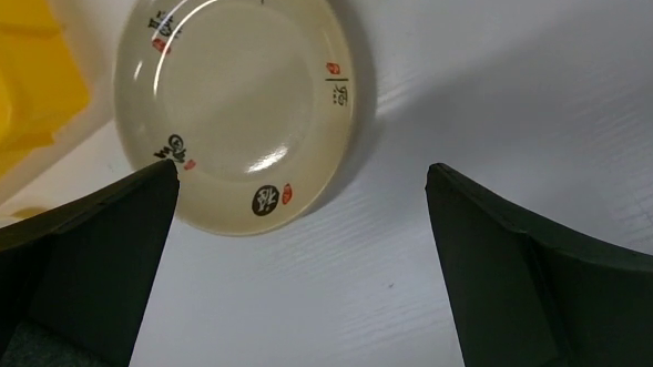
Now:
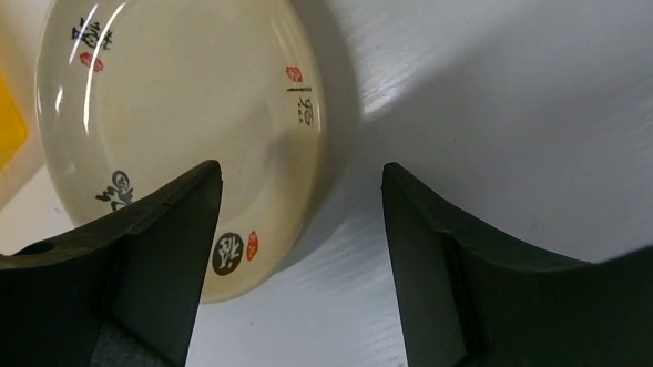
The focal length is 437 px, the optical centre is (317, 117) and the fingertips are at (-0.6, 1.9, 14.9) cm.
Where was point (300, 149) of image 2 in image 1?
[332, 123]
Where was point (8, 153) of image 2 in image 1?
[66, 117]
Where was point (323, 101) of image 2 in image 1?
[355, 89]
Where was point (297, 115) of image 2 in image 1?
[332, 98]
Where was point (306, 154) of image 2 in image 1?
[337, 128]
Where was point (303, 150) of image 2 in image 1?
[334, 124]
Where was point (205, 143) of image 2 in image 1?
[253, 116]
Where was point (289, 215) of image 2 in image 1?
[320, 171]
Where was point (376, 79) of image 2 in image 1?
[391, 77]
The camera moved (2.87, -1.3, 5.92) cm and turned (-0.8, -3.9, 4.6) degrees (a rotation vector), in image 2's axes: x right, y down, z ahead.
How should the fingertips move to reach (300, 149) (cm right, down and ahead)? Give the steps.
Same point in image 1: (332, 123)
Lens distortion: small
With the camera's turn undone = (332, 123) rotated by (0.8, 3.9, -4.6) degrees = (362, 114)
Parallax in x = 362 - 300 = 62 px
Pixels from centre = 362 - 317 = 45 px
Depth = (focal length × move right - pixels from centre × move ahead) / parallax = (437 × 2.87 - 45 × 5.92) / 62 = (1254.19 - 266.4) / 62 = 987.79 / 62 = 15.9 cm
Right of the camera = (x - centre x) × depth / focal length = (300 - 317) × 15.9 / 437 = -0.6 cm
Down from the camera = (y - centre y) × depth / focal length = (149 - 117) × 15.9 / 437 = 1.2 cm
Offset = (right, down, depth) - fingertips = (-0.6, 1.2, 15.9) - (-0.6, 1.9, 14.9) = (0.0, -0.7, 1.0) cm
Between the fingers? maybe
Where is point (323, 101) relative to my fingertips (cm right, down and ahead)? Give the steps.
Same point in image 1: (355, 89)
Lens distortion: small
With the camera's turn undone = (355, 89) rotated by (0.8, 3.9, -4.6) degrees = (383, 78)
Parallax in x = 383 - 323 = 60 px
Pixels from centre = 383 - 317 = 66 px
Depth = (focal length × move right - pixels from centre × move ahead) / parallax = (437 × 2.87 - 66 × 5.92) / 60 = (1254.19 - 390.72) / 60 = 863.47 / 60 = 14.4 cm
Right of the camera = (x - centre x) × depth / focal length = (323 - 317) × 14.4 / 437 = 0.2 cm
Down from the camera = (y - centre y) × depth / focal length = (101 - 117) × 14.4 / 437 = -0.5 cm
Offset = (right, down, depth) - fingertips = (0.2, -0.5, 14.4) - (-0.6, 1.9, 14.9) = (0.8, -2.4, -0.5) cm
Between the fingers? no
